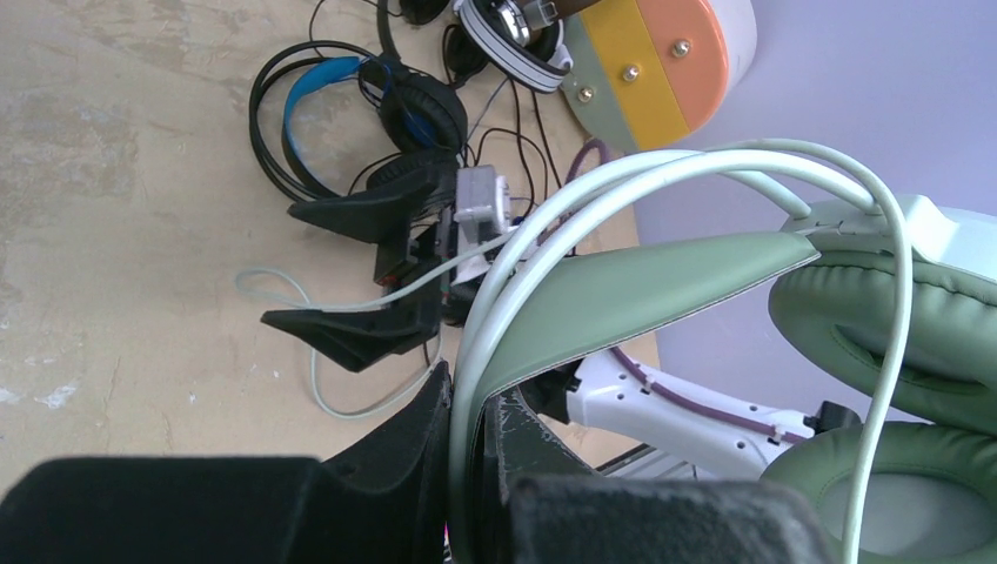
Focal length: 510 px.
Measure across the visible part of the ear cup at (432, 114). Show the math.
Real size ≈ 9.9 cm
Edges: (380, 113), (466, 115)
Size in the image = √((466 − 380)² + (115 − 113)²) = 86 px
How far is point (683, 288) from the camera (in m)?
0.124
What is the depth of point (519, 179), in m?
0.720
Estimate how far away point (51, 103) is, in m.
0.401
